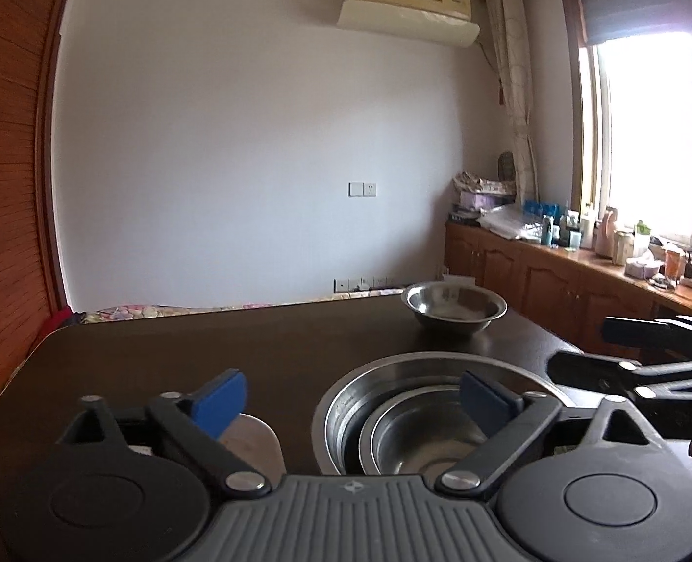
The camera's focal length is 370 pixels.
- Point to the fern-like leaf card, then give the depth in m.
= Can't see any fern-like leaf card
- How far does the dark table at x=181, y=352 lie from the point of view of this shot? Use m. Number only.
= 0.363
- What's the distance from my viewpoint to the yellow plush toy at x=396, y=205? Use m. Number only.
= Not in the image
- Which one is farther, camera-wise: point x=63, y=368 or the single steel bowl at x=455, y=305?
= single steel bowl at x=455, y=305
